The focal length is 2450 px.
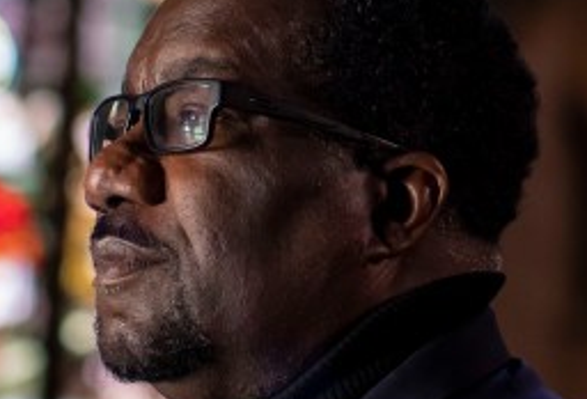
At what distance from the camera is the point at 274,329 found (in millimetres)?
1510

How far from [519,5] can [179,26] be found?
29.1ft

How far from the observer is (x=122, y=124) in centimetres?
157

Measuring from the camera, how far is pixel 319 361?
1.49 metres

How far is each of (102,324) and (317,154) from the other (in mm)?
177

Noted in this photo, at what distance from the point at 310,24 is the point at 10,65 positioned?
27.6ft

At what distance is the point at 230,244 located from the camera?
4.98ft

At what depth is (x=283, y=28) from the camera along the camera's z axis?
1516 millimetres

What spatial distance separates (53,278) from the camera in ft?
32.4

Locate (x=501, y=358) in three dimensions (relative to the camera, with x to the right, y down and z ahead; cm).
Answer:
(13, 10, 149)

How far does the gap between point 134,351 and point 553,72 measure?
29.5ft

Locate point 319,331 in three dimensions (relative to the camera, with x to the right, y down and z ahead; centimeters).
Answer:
(2, 8, 151)

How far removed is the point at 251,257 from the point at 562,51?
902cm

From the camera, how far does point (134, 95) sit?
5.14 ft

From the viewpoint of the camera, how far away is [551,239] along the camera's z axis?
33.9 feet

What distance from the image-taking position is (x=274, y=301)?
4.96 ft

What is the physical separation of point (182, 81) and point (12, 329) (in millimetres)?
8373

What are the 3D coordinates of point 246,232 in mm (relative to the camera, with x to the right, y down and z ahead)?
(-29, 20, 1514)
